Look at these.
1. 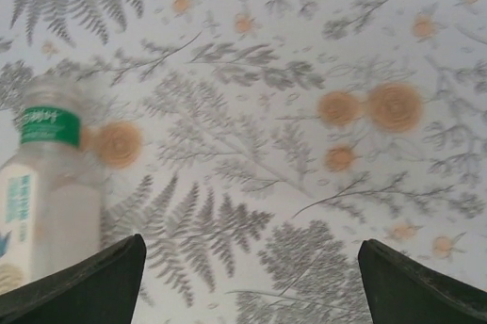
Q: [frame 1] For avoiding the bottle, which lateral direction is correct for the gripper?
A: right
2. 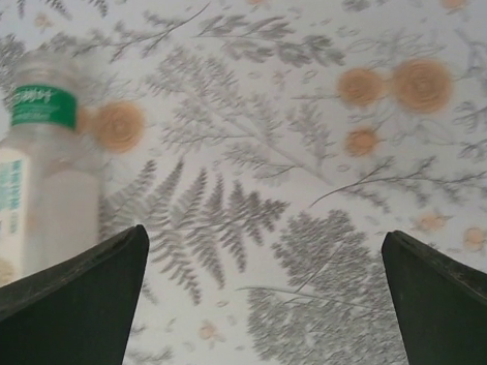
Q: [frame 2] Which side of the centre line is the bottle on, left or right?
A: left
